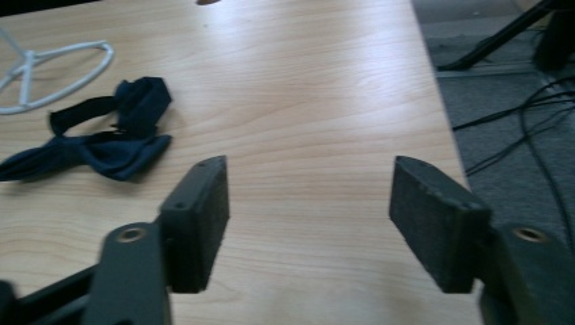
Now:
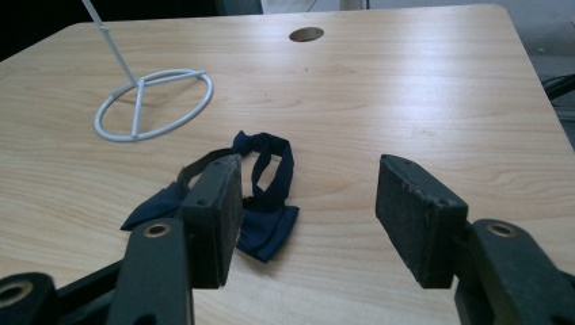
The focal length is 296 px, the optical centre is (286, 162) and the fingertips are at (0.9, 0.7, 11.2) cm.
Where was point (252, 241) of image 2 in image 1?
[113, 164]
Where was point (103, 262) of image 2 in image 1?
out of view
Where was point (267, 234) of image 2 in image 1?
[130, 157]
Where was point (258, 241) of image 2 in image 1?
[119, 164]
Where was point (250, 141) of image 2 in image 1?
[131, 86]
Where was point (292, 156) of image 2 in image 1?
[167, 91]
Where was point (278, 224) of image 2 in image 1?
[144, 148]
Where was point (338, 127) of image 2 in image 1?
[224, 68]
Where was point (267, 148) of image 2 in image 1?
[144, 88]
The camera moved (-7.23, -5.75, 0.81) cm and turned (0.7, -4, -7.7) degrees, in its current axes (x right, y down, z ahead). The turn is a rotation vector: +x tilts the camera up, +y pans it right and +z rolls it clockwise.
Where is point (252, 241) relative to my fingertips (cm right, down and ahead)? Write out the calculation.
Match in image 1: (113, 164)
Lens distortion: small
Corrected for the turn = (113, 164) rotated by (-0.7, 4, 7.7) degrees = (141, 146)
Disparity in x = 141 − 252 = -111 px
Pixels from centre = 141 − 286 = -145 px
Depth = (focal length × move right − pixels from centre × move ahead) / disparity = (296 × (-7.23) − (-145) × 0.81) / (-111) = (-2140.08 − (-117.45)) / (-111) = -2022.63 / (-111) = 18.2 cm
Right of the camera = (x − centre x) × depth / focal length = (252 − 286) × 18.2 / 296 = -2.1 cm
Down from the camera = (y − centre y) × depth / focal length = (241 − 162) × 18.2 / 296 = 4.9 cm
Offset = (right, down, depth) − fingertips = (-2.1, 4.9, 18.2) − (0.9, 0.7, 11.2) = (-3.0, 4.2, 7.0) cm
Is that point where the fingertips would close? no
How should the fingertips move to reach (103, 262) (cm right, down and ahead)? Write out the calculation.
Match in image 1: out of view, so can't triangulate
Estimated depth ≈ 20.3 cm
Right of the camera ≈ -12.7 cm
Down from the camera ≈ 6.9 cm
Offset = (right, down, depth) − fingertips = (-12.7, 6.9, 20.3) − (0.9, 0.7, 11.2) = (-13.6, 6.2, 9.1) cm
Is that point where the fingertips would close? no
